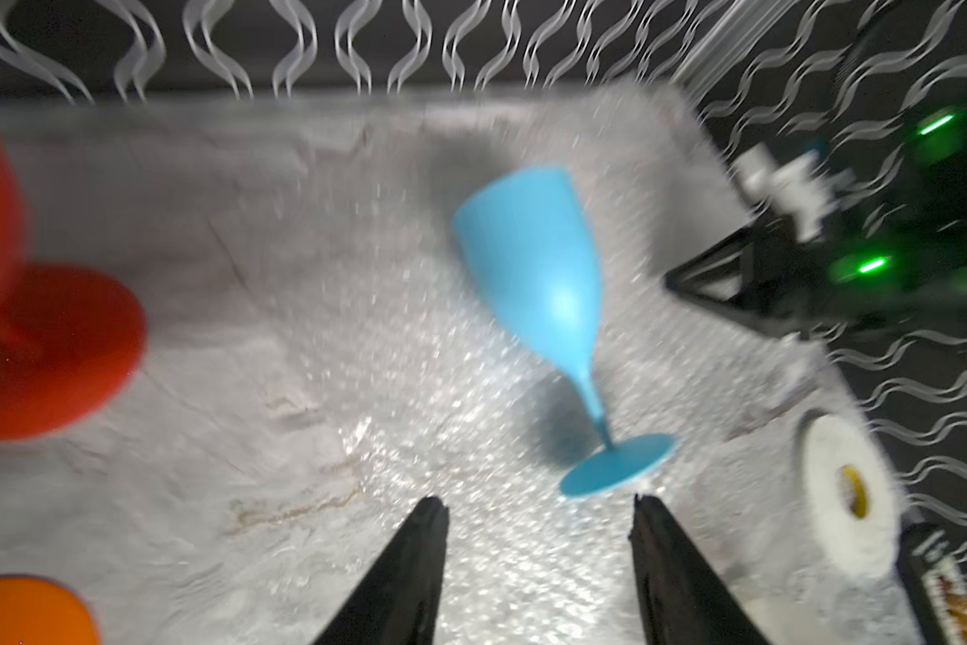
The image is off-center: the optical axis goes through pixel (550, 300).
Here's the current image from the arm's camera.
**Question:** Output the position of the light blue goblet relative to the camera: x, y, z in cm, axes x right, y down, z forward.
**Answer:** [-1.3, -3.3, 23.7]

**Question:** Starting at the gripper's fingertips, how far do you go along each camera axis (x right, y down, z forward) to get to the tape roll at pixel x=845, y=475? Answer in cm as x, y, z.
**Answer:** [28.2, 11.3, 30.1]

